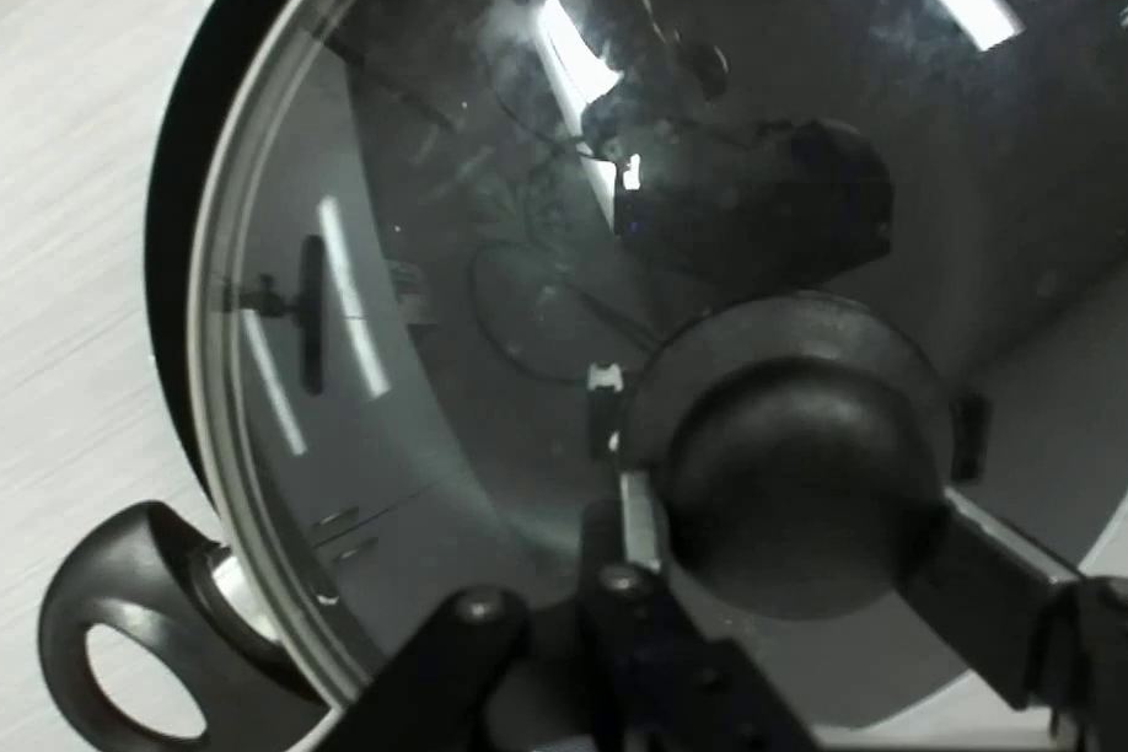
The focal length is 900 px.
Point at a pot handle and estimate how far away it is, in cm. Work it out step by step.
Position in the image: (137, 586)
Edges: (65, 718), (239, 608)
Apparent size = √((239 − 65)² + (718 − 608)²) = 206 px
True size ≈ 6.4 cm
Distance = focal length × true size / apparent size = 900 × 6.4 / 206 = 28.0 cm
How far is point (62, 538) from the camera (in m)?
0.38
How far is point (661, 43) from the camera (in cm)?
18.7
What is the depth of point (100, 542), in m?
0.26
